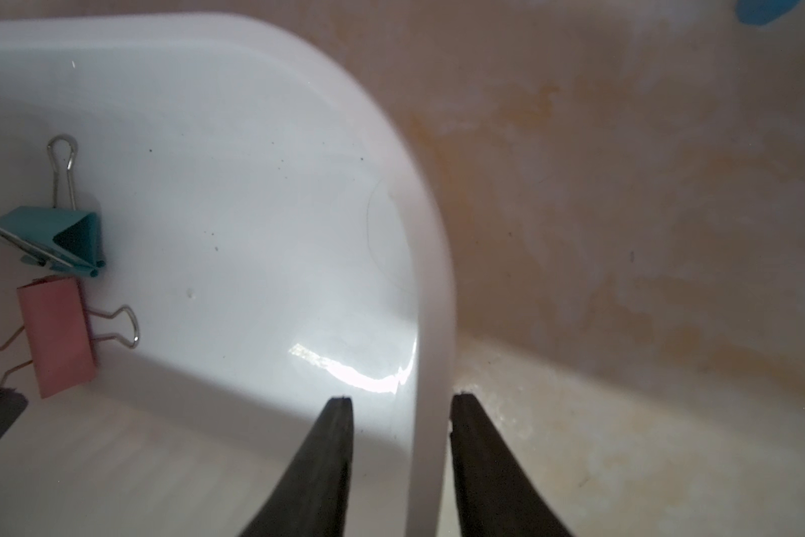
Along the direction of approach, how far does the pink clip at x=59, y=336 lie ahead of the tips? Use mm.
66 millimeters or so.

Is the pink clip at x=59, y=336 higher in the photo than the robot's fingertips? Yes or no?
Yes.

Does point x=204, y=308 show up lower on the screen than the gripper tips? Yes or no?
No.

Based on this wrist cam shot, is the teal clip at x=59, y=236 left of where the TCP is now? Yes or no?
yes

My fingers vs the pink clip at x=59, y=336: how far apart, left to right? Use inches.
7 inches to the left to line up with the pink clip at x=59, y=336.

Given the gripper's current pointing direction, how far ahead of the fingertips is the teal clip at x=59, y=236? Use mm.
78 millimeters from the fingertips.

